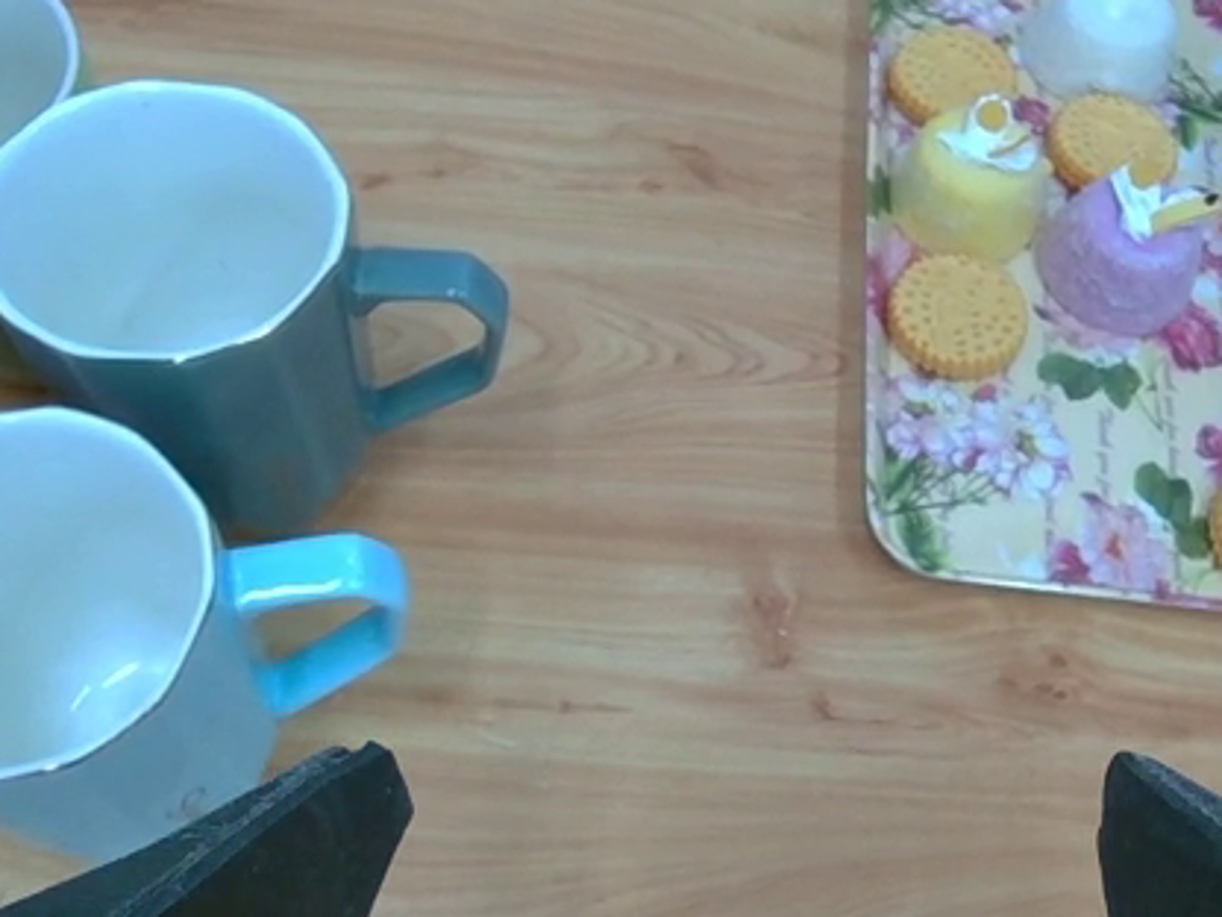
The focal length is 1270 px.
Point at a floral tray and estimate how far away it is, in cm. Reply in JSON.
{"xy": [1047, 471], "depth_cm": 42.3}
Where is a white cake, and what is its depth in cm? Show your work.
Pixel: (1100, 27)
Edges: (1017, 33), (1173, 33)
Size in pixels = 1173 − 1017 = 156 px
Physical size ≈ 5.8 cm
Distance = focal length × physical size ÷ size in pixels = 1270 × 5.8 ÷ 156 = 47.2 cm
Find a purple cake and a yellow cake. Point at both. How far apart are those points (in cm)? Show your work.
Purple cake: at (1123, 236), depth ≈ 42.7 cm
Yellow cake: at (967, 183), depth ≈ 43.3 cm
Difference in the image plane ≈ 5.5 cm
Depth difference = 43.3 − 42.7 = 0.6 cm
Straight-line distance = √(difference in the image plane² + depth difference²) = √(5.5² + 0.6²) = 5.5 cm
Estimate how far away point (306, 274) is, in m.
0.320
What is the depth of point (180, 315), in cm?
34.8
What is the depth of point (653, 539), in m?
0.399
